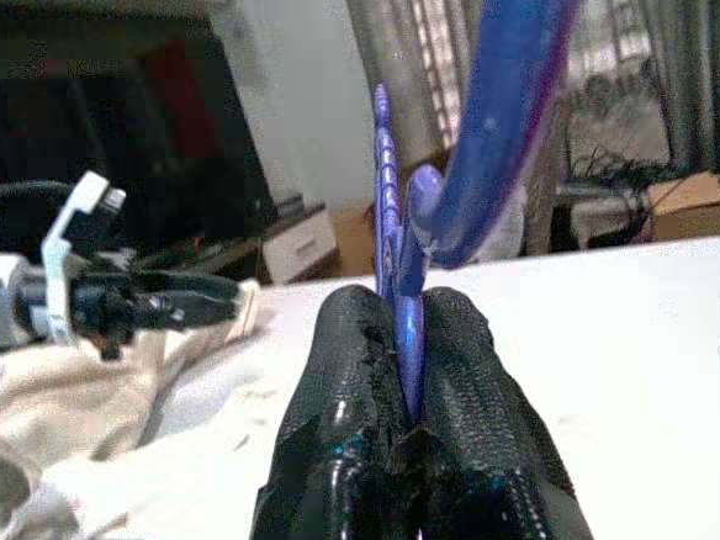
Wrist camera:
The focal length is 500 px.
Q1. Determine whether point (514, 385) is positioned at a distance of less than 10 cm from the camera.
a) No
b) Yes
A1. b

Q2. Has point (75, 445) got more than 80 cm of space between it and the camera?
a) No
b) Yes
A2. a

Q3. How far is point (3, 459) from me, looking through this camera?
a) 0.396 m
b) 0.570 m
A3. a

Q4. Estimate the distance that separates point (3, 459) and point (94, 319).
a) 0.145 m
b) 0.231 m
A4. a

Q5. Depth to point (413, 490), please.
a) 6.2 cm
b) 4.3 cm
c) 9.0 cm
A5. a

